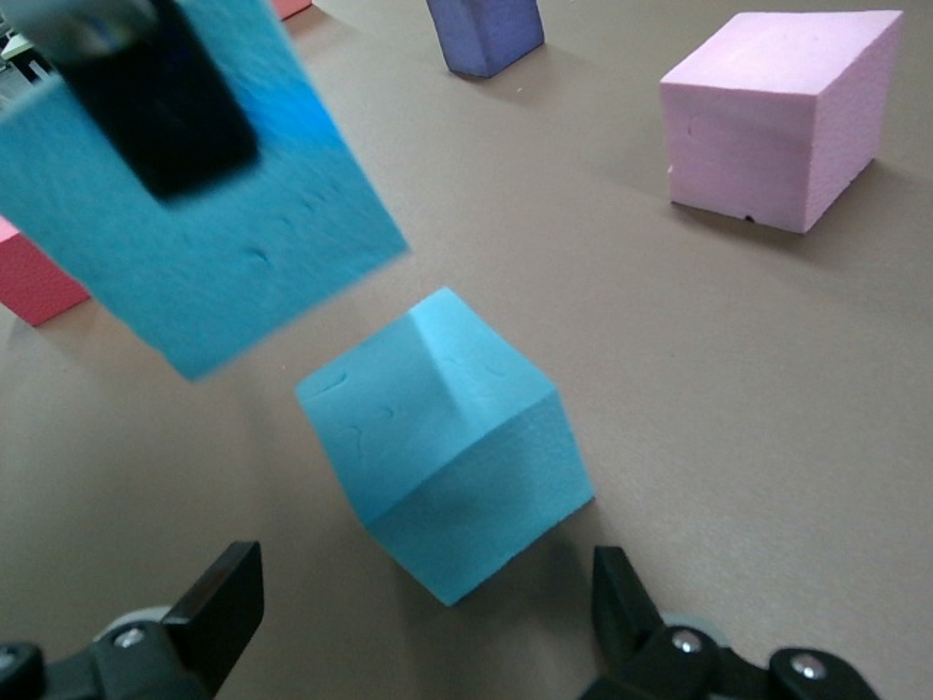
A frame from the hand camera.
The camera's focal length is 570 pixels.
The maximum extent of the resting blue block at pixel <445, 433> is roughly 8.4 centimetres.
